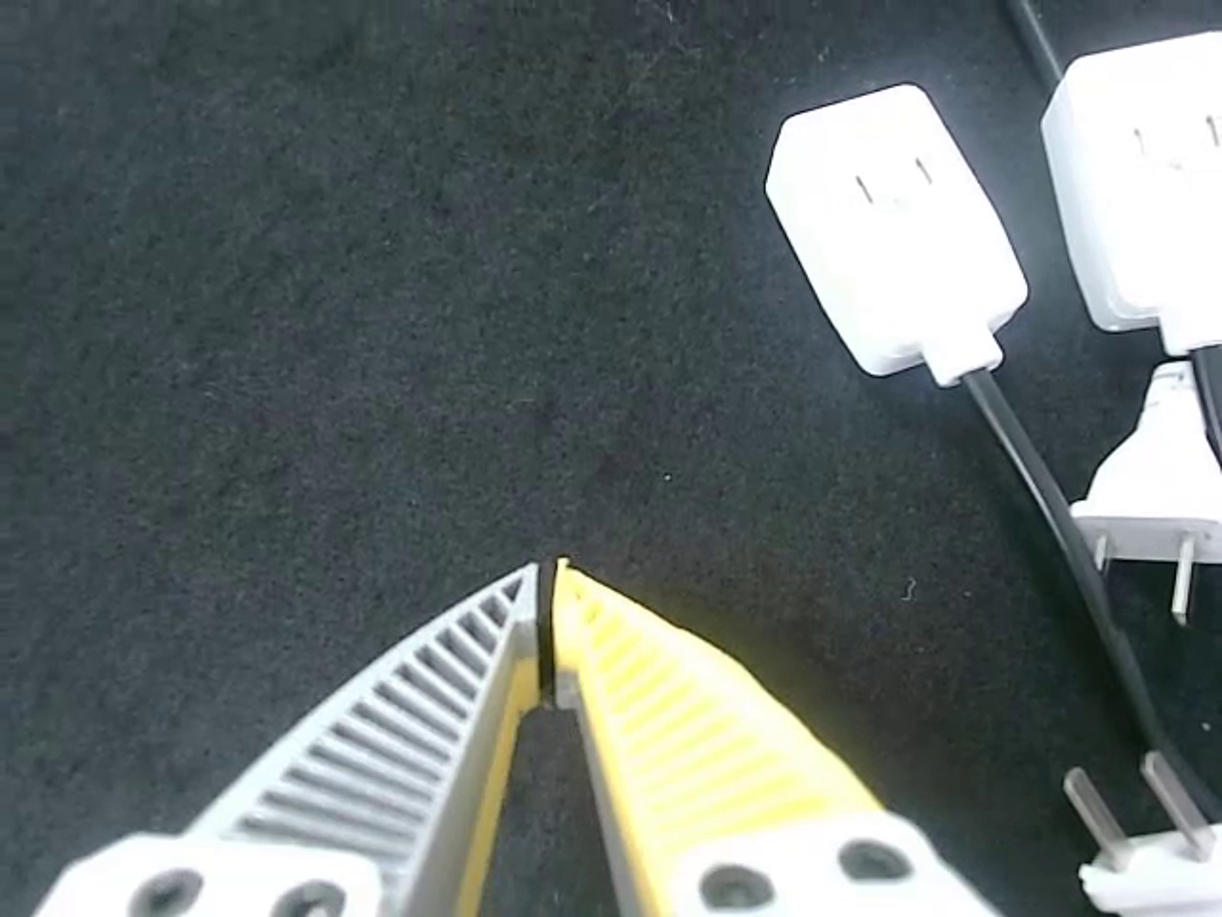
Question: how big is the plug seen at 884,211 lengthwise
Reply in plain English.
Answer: The estimated length of the plug seen at 884,211 is 55mm.

